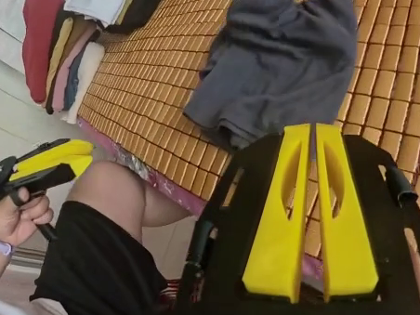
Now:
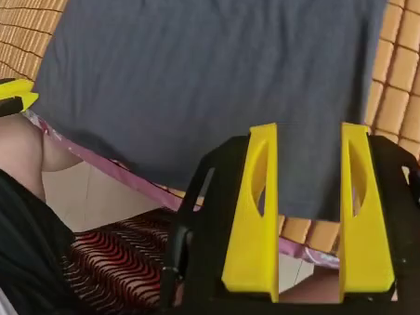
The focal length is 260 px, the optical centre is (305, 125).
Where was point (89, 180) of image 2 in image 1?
[167, 239]
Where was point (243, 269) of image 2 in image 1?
moved
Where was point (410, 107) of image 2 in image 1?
out of view
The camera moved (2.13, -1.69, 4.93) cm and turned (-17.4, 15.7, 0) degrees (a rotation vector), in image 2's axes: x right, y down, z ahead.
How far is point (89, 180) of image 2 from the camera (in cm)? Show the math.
In image 1: (167, 239)
Lens distortion: too large to triangulate
Estimated depth ≈ 81.9 cm
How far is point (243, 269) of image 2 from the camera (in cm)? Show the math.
In image 1: it moved, so can't triangulate
Estimated depth ≈ 6.0 cm
